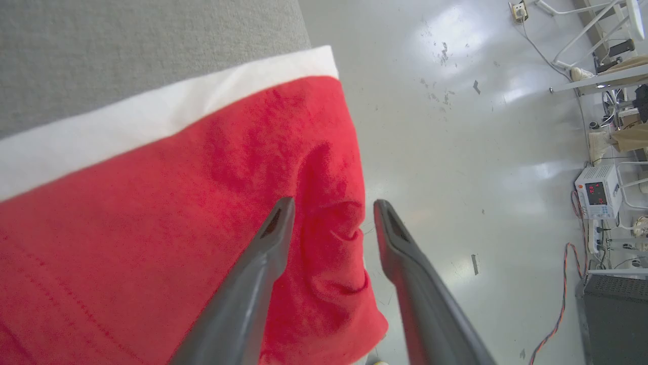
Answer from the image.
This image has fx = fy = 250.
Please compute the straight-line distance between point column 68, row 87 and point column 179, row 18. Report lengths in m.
Close to 0.079 m.
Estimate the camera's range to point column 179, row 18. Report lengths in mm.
Looks like 160 mm.
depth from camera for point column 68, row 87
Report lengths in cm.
Maybe 12.2 cm.
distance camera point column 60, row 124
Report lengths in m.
Approximately 0.118 m.
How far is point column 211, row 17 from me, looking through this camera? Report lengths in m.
0.172 m or so.
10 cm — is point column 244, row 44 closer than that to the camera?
no
